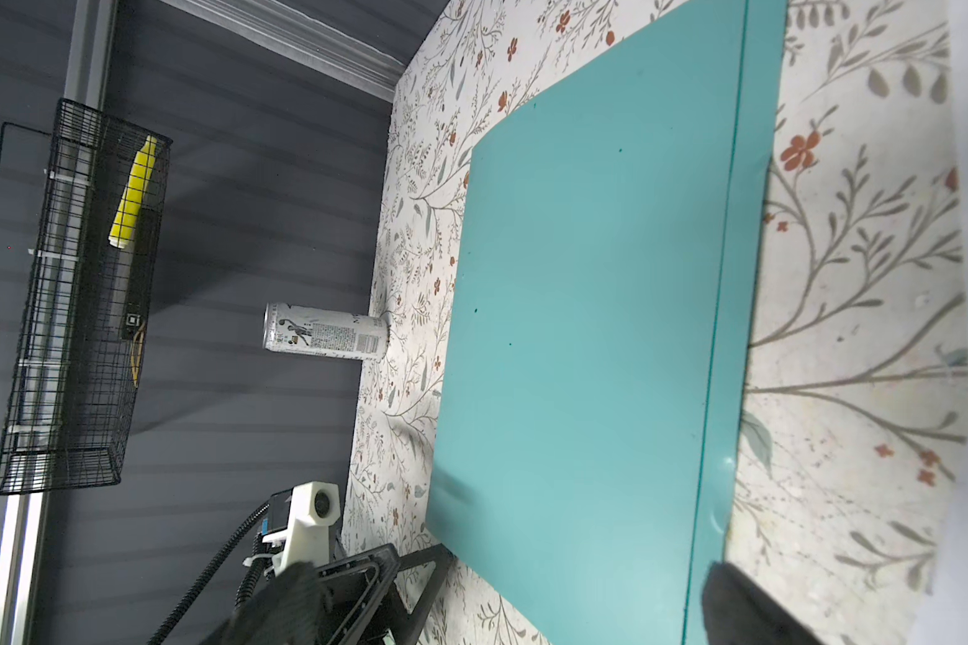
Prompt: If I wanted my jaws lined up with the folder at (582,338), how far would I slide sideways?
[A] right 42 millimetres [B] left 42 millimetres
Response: A

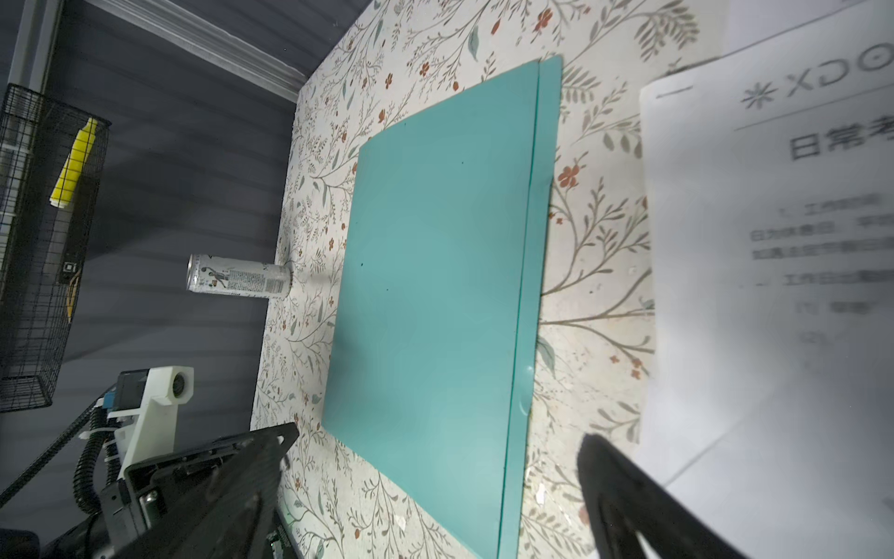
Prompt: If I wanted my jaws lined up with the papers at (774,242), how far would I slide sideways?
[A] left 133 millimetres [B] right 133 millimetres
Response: B

